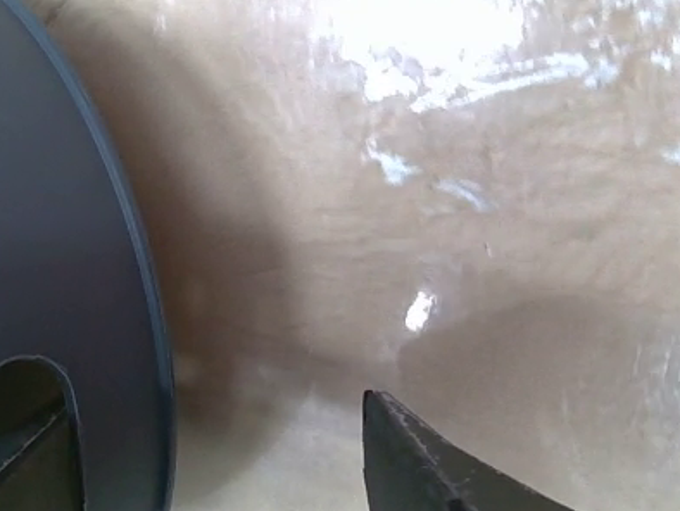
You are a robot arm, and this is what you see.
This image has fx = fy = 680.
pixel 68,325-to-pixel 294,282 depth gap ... 4 cm.
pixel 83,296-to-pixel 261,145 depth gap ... 4 cm.
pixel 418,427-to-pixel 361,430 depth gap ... 5 cm.
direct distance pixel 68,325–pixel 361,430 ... 8 cm.
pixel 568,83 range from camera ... 14 cm.
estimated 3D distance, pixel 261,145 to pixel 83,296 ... 6 cm.
